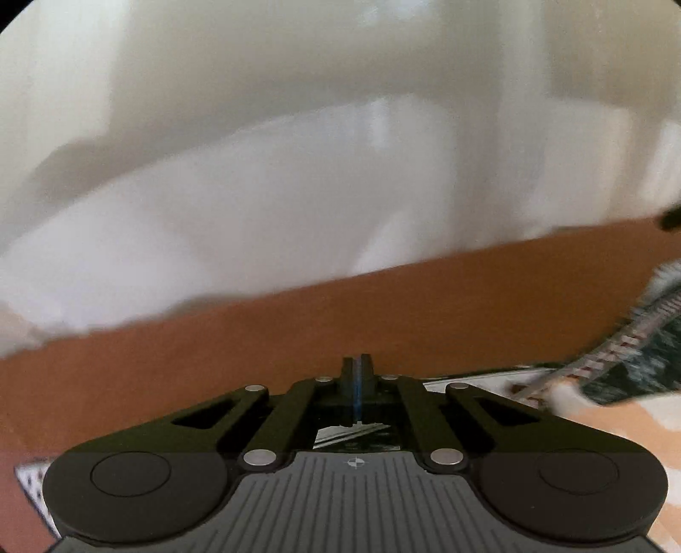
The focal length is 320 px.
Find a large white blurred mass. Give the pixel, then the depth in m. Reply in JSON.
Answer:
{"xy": [213, 213], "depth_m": 0.154}

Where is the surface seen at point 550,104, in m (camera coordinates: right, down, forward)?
(0.114, -0.106, 0.136)

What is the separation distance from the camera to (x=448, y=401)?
8.9cm

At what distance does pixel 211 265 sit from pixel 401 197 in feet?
0.385

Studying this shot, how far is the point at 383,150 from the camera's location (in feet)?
0.483

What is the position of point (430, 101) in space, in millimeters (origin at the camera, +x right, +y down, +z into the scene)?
(37, -87, 129)

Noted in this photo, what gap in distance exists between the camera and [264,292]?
0.667 feet

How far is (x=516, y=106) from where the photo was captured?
135mm

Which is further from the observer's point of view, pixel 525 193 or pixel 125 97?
pixel 525 193

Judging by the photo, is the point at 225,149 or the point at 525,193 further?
the point at 525,193

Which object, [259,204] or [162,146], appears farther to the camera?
[259,204]

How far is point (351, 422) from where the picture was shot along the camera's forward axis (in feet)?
0.308

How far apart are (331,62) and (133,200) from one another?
11.8cm

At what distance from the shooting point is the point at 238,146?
0.129 metres

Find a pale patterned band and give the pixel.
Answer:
[630,353]

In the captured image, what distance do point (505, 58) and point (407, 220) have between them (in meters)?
0.111

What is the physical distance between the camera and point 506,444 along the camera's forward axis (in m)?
0.060

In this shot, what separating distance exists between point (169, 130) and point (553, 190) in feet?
0.779

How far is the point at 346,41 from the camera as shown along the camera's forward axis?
0.102 meters
